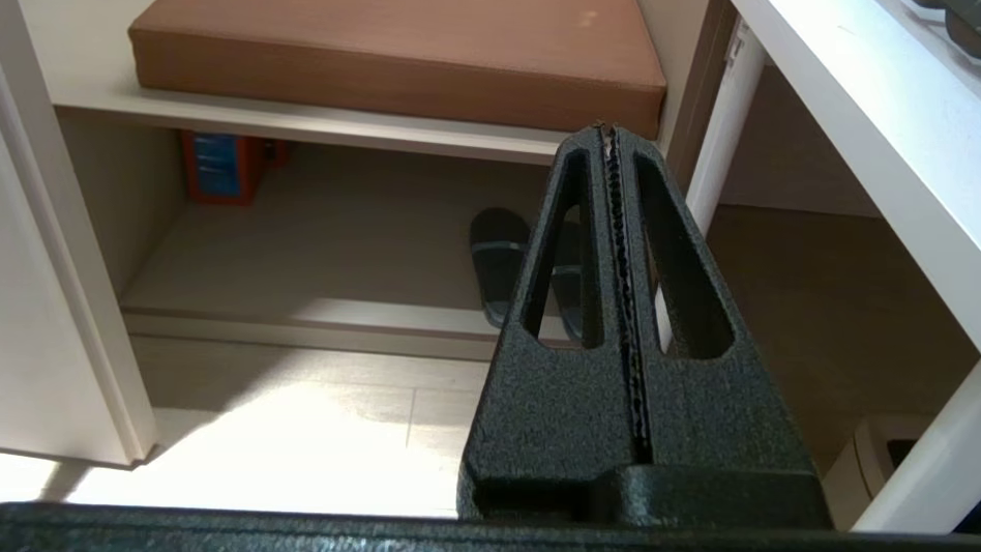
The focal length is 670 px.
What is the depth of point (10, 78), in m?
0.558
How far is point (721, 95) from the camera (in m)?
0.724
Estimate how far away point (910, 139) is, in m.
0.361
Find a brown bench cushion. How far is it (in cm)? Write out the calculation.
Position in the image: (315, 19)
Edges: (153, 3), (655, 55)
Size in pixels = √((655 - 153)² + (55 - 3)²) = 505 px
Real size ≈ 64.7 cm
Depth = focal length × real size / size in pixels = 670 × 64.7 / 505 = 85.8 cm
